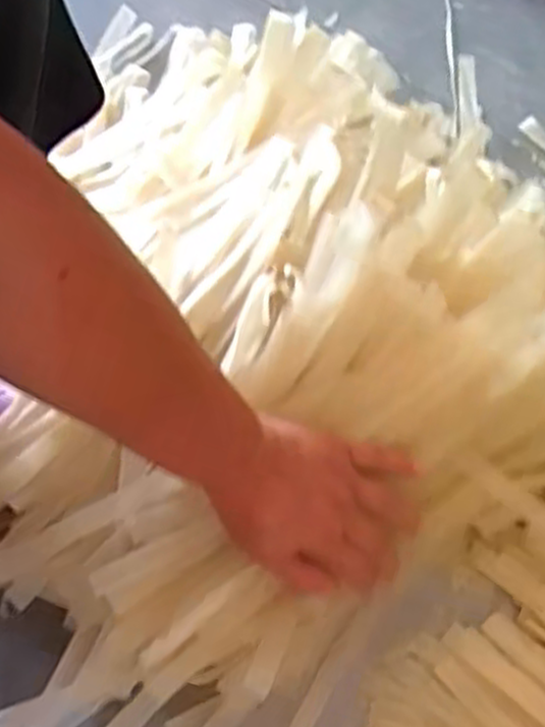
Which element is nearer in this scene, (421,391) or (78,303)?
(78,303)

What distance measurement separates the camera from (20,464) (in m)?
0.584

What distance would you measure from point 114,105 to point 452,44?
346 millimetres

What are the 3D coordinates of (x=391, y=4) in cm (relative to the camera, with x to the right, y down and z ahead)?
(13.4, -37.1, 92.6)

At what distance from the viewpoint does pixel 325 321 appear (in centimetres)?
54.8

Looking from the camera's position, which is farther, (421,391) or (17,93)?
(421,391)

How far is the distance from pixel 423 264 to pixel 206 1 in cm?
52.4

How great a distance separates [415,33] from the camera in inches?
35.55

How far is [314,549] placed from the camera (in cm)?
51.6

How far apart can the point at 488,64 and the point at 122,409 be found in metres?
0.636

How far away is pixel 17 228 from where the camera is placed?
33.7cm

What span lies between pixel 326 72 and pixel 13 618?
0.485m

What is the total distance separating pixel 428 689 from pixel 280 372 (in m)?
0.254

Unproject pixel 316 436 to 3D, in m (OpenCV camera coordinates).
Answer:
(0.030, 0.050, 0.529)

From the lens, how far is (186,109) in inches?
30.87

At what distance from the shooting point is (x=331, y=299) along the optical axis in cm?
54.6

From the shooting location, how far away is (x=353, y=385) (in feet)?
1.822

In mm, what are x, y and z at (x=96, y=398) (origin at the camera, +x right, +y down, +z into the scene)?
(-83, 21, 416)

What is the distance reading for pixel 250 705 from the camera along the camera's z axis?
55.6 cm

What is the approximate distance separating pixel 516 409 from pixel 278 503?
22.6cm
